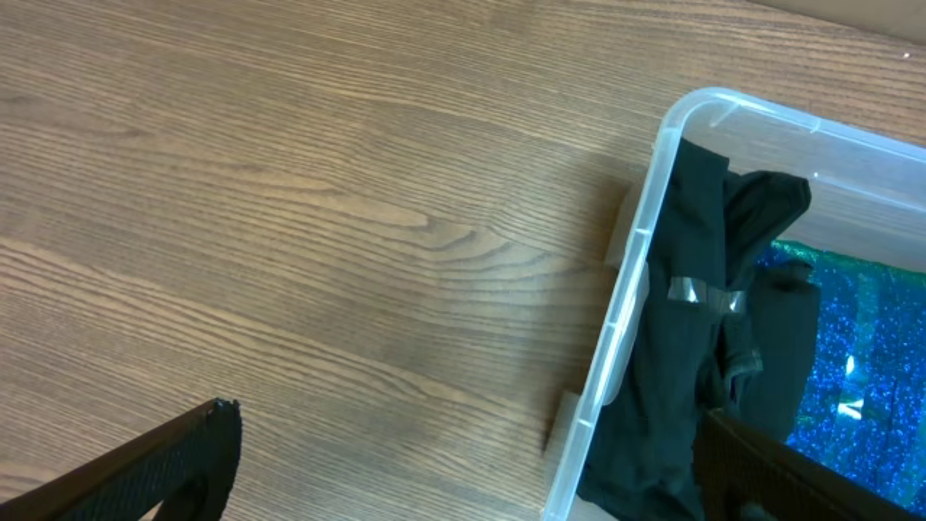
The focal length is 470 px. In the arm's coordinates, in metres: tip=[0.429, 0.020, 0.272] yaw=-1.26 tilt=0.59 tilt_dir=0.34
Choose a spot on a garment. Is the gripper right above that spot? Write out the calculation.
Garment: at (725, 214)
Going straight down, the gripper lands at: (468, 350)
Error right in the picture ≈ 0.158 m
Error up in the picture ≈ 0.089 m
Picture right, in the arm's axes = (cos(yaw), sin(yaw)) = (cos(-1.26), sin(-1.26)) = (0.306, -0.952)
Picture up, in the arm's axes = (-sin(yaw), cos(yaw)) = (0.952, 0.306)
Move = error right × picture right + error up × picture up = 0.158 × (0.306, -0.952) + 0.089 × (0.952, 0.306) = (0.133, -0.123) m
Goal = tip + move = (0.429, 0.020) + (0.133, -0.123) = (0.562, -0.103) m
Length of the move = √(0.133² + (-0.123)²) = 0.181 m
Lined up (within 0.02 m)? 0.181 ≥ 0.02, so no
